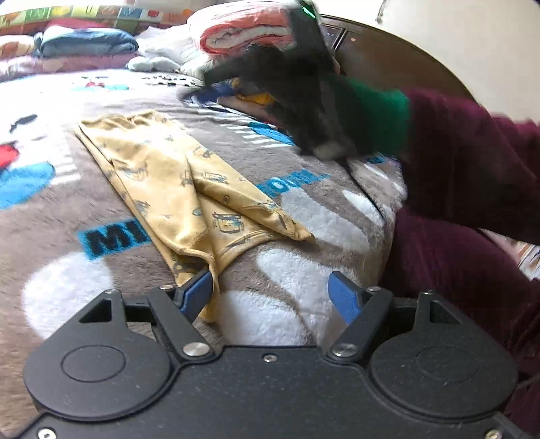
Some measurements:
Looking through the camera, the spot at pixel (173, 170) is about 0.253 meters away.
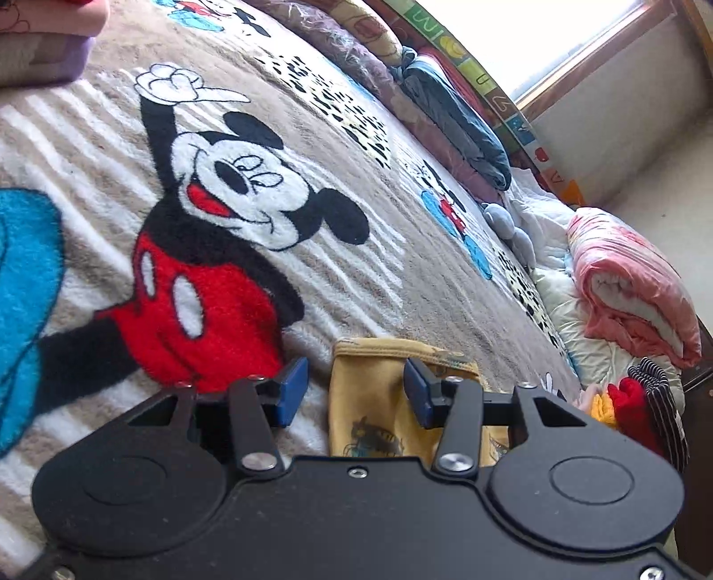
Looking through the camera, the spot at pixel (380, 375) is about 0.160 meters away.
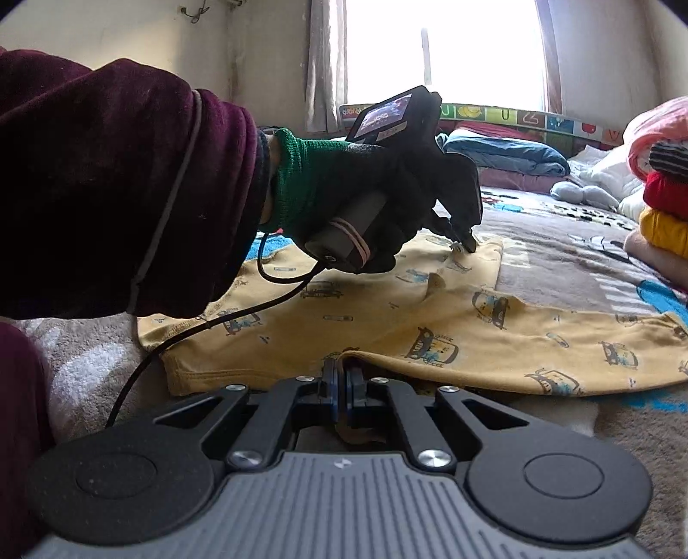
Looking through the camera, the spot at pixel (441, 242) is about 0.383 meters away.
